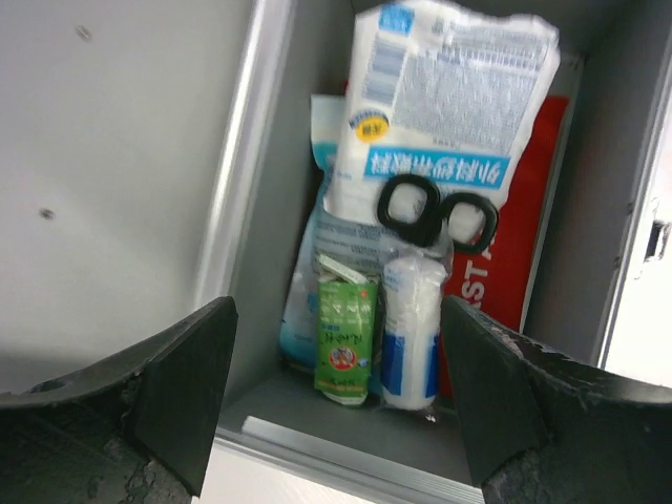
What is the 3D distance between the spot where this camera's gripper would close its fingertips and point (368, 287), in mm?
77

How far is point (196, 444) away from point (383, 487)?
99 mm

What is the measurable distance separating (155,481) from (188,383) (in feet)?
0.074

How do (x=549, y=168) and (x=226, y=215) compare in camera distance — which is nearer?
(x=226, y=215)

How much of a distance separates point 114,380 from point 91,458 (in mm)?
16

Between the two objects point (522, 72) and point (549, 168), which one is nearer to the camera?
point (522, 72)

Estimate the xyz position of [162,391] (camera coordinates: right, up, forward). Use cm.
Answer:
(-3.8, -3.0, 8.6)

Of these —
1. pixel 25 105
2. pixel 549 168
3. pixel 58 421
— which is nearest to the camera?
pixel 58 421

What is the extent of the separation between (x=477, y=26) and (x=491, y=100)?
34mm

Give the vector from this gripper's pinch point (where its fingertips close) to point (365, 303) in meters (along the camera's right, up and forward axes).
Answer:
(0.015, -0.010, 0.077)

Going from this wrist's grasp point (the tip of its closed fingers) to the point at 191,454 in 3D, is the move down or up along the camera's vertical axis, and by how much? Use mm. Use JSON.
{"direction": "down", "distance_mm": 32}

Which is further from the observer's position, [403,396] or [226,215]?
[403,396]

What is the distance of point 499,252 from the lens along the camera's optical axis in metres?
0.241

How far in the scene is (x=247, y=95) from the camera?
0.174 meters

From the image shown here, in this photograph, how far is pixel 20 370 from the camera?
0.195m

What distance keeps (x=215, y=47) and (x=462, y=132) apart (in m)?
0.127

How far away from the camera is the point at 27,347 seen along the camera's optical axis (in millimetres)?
195

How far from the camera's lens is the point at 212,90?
195mm

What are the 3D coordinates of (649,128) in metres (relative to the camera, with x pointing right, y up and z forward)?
(0.115, 0.046, 0.152)

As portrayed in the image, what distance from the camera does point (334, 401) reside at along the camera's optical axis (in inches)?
9.80

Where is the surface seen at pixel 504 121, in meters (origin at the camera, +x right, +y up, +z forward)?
(0.080, 0.064, 0.200)

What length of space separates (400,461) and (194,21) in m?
0.224

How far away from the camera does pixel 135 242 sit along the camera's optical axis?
19.7 cm

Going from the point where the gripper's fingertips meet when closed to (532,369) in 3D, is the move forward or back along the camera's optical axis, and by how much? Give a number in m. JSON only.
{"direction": "back", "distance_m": 0.068}

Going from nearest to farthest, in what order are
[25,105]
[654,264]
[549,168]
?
1. [654,264]
2. [25,105]
3. [549,168]

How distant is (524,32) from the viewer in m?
0.184

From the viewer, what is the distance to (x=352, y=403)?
0.245 m
